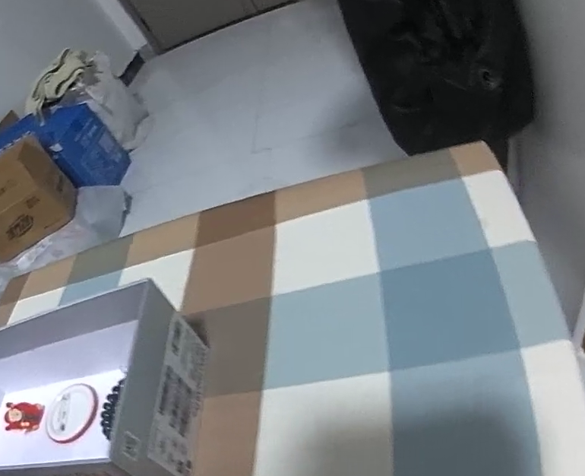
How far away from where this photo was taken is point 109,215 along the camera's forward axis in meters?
1.190

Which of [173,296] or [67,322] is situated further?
[173,296]

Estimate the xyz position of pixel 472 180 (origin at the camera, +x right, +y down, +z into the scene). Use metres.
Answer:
(0.112, -0.040, 0.277)

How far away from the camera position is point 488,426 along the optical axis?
0.171 m

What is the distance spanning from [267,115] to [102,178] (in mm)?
531

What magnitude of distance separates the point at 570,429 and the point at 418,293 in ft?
0.335

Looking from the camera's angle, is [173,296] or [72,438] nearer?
[72,438]

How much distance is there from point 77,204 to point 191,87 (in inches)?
33.70

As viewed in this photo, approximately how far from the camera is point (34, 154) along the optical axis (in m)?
1.076

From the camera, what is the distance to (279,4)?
2.266 m

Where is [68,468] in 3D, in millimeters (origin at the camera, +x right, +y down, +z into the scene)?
(-86, 89, 152)

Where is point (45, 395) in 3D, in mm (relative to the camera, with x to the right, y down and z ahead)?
(-166, 103, 273)

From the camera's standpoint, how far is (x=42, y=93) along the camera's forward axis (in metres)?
1.302

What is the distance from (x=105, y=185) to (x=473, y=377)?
1274 mm

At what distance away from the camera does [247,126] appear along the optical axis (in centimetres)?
138.8

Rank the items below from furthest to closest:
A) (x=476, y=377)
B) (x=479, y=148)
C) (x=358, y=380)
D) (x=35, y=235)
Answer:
(x=35, y=235) → (x=479, y=148) → (x=358, y=380) → (x=476, y=377)

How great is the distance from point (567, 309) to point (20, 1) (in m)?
2.061

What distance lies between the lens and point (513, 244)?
232mm

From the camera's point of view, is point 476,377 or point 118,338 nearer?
point 476,377

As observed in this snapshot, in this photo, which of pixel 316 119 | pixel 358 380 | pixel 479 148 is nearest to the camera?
pixel 358 380

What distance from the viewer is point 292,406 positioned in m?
0.210

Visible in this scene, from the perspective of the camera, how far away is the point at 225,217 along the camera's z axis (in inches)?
13.51

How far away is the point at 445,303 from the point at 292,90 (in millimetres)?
1344
